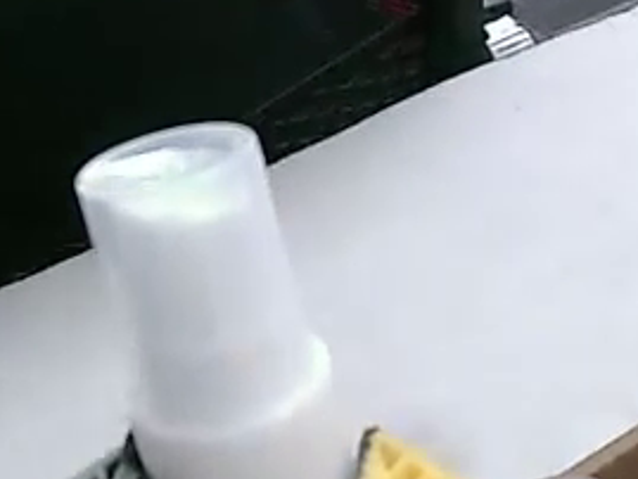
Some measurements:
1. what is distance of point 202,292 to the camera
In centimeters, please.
10.9 cm
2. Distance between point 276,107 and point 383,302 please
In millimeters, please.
263 mm
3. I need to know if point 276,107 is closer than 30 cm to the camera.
no
